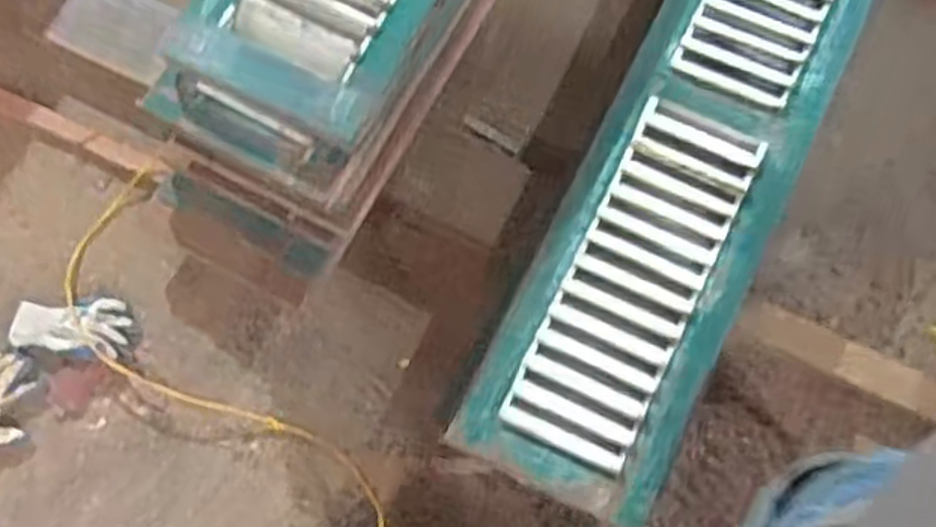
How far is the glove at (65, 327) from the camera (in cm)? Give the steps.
Endpoints: (10, 321), (141, 328)
Actual size ≈ 19.9 cm
Size in pixels = √((141 − 10)² + (328 − 321)²) = 131 px
Focal length ≈ 930 px
Depth = focal length × actual size / size in pixels = 930 × 19.9 / 131 = 141.3 cm
